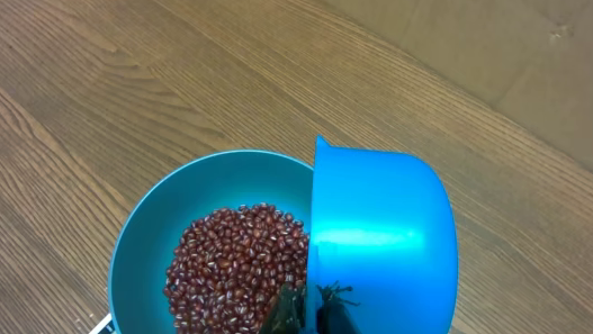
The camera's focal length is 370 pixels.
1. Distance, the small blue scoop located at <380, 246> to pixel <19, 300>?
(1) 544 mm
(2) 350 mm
2
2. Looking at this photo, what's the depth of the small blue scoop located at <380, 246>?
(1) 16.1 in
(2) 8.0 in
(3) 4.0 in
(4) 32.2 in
3
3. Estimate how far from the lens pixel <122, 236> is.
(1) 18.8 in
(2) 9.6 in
2
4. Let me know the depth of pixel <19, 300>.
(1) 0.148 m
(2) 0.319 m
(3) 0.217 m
2
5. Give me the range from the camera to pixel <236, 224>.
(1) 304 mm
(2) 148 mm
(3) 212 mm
1
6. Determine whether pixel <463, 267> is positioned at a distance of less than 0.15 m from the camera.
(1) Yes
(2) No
2
